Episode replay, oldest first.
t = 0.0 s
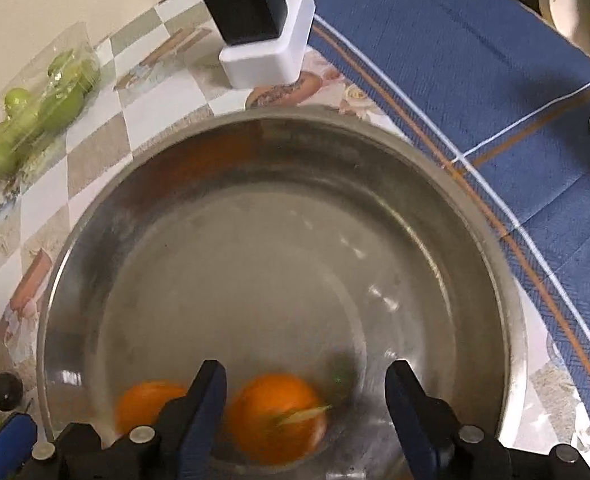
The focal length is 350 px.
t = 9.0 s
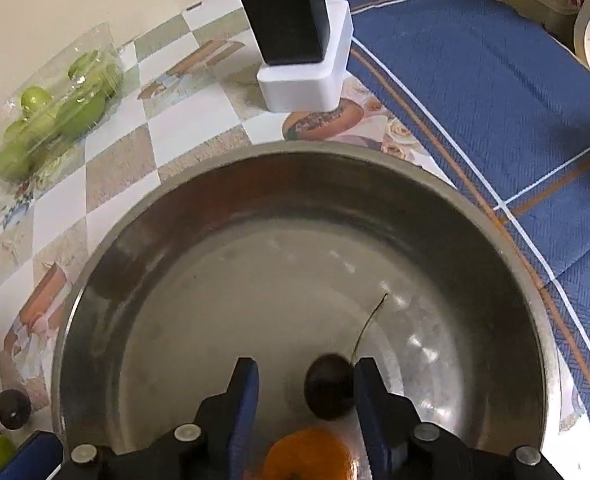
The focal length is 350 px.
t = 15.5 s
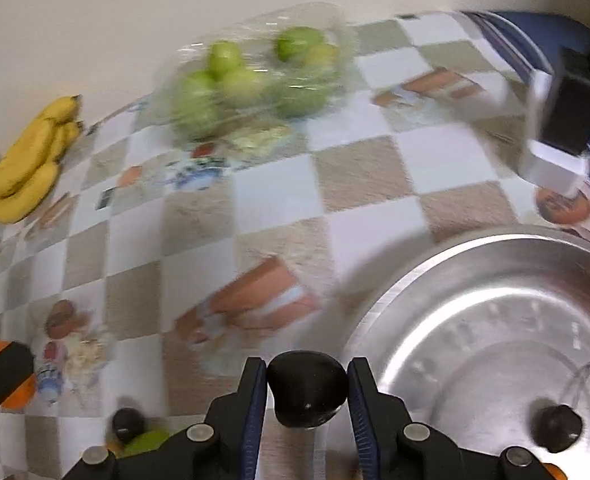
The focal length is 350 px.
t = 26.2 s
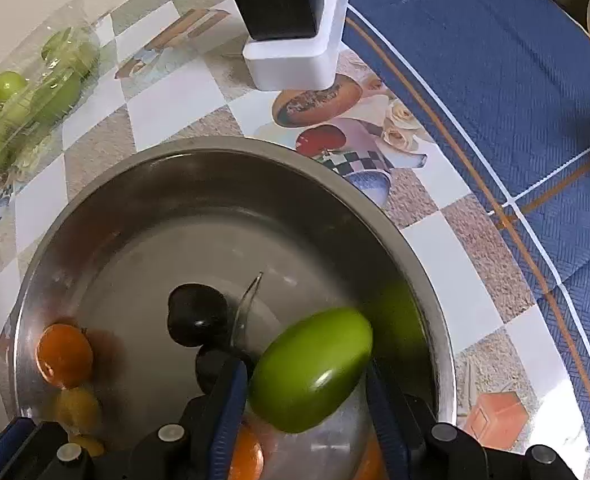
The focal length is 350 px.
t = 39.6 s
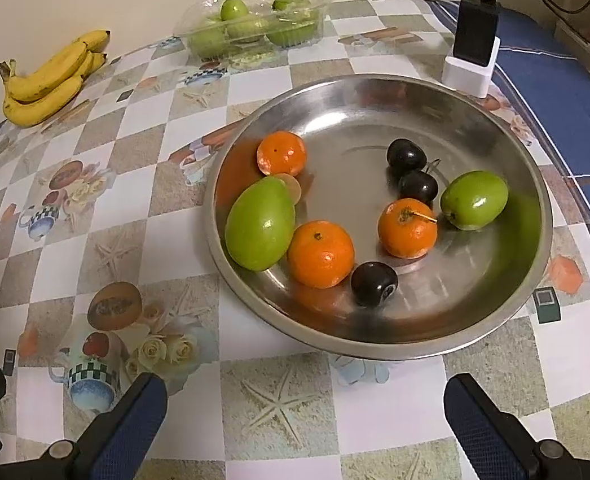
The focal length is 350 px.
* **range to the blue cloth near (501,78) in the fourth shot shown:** 17.2cm
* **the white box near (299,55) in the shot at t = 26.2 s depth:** 16.9cm
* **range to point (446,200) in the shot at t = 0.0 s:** 12.9cm
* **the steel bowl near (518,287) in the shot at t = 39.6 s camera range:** 16.4cm
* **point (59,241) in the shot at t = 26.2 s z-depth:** 16.6cm
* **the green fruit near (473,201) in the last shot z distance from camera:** 19.8cm
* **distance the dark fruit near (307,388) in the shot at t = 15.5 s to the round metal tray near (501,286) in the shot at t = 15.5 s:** 14.5cm
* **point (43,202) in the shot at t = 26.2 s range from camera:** 21.9cm
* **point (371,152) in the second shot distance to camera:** 15.4cm
